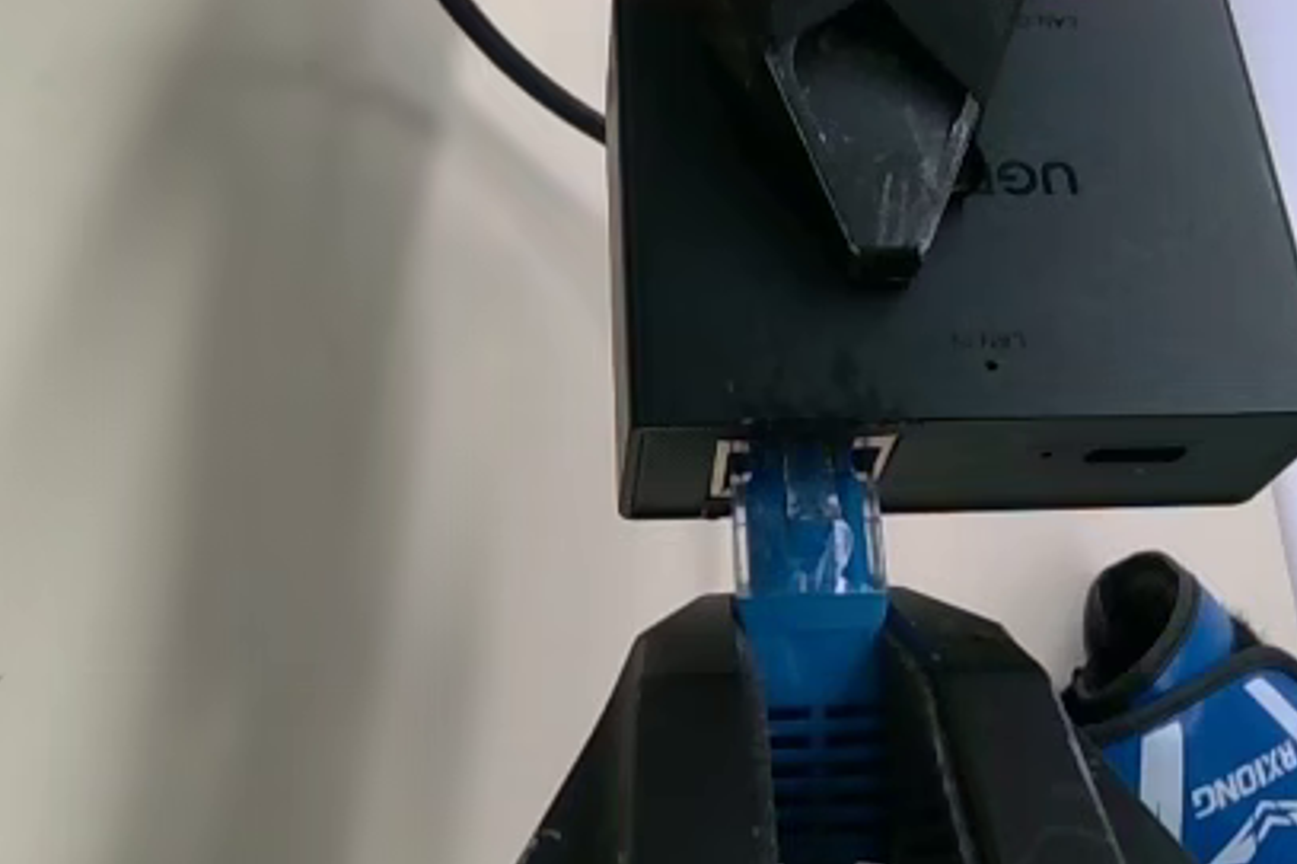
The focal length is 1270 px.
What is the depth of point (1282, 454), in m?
0.106
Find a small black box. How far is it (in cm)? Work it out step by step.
Position in the image: (1101, 336)
Endpoints: (618, 247), (1293, 236)
Span in pixels = sqrt((1293 - 618)^2 + (247 - 236)^2) = 675 px
Real span: about 5.6 cm
Distance = focal length * real span / span in pixels = 1270 * 5.6 / 675 = 10.5 cm
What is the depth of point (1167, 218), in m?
0.104
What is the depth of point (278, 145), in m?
0.229
